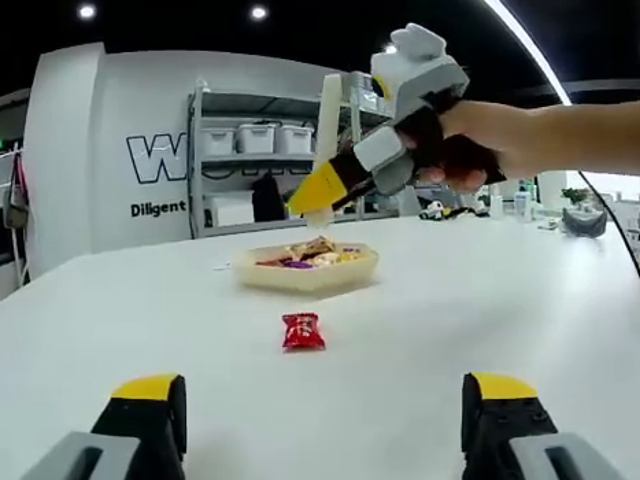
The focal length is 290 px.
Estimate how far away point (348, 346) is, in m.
0.21
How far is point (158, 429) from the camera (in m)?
0.06
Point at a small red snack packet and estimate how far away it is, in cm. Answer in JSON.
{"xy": [303, 331], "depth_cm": 22.0}
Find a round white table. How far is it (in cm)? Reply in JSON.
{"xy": [455, 320], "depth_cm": 24.0}
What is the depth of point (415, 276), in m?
0.39
